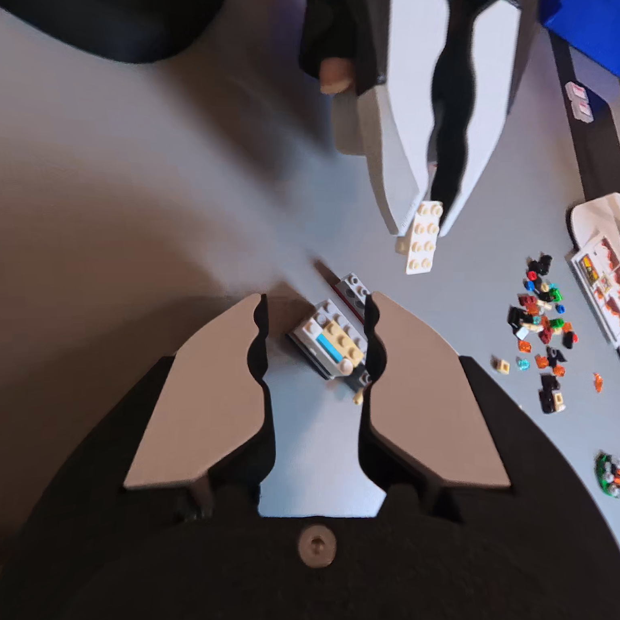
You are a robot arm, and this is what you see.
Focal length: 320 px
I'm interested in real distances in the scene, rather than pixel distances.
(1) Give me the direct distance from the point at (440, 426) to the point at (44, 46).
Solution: ~212 mm
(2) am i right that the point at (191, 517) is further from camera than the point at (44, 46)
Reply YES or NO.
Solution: NO
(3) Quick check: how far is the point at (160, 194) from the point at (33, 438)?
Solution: About 108 mm.
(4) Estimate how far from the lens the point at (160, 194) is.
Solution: The point at (160, 194) sits about 153 mm away.
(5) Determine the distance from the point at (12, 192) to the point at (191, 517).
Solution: approx 140 mm
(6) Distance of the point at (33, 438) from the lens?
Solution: Estimated at 114 mm.
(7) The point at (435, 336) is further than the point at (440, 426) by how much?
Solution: Around 29 mm deeper.
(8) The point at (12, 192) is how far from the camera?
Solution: 128 mm, roughly.
